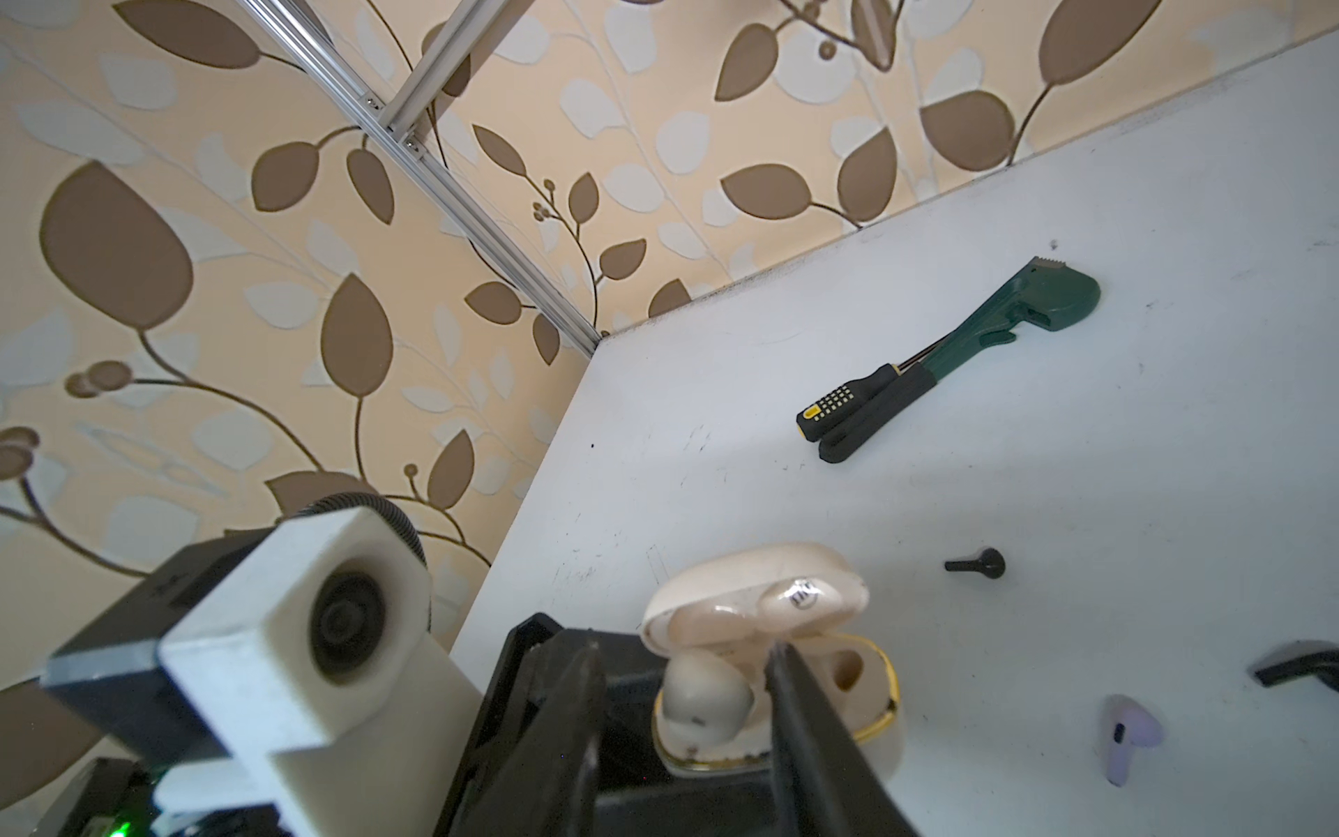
In the camera's view, which way would the cream-white earbud seen at (708, 695) need to slide to line up with the lilac earbud seen at (1137, 730): right or left?
[A] left
[B] right
[B]
Suppose you list the objects from nearest to farthest relative to the camera. Is the cream-white earbud seen at (708, 695) listed later than the lilac earbud seen at (1137, 730)?
[A] yes
[B] no
[B]
To tow the lilac earbud seen at (1137, 730) farther from the cream-white earbud seen at (708, 695), which way should the robot drag it, left or right?
[A] left
[B] right
[B]
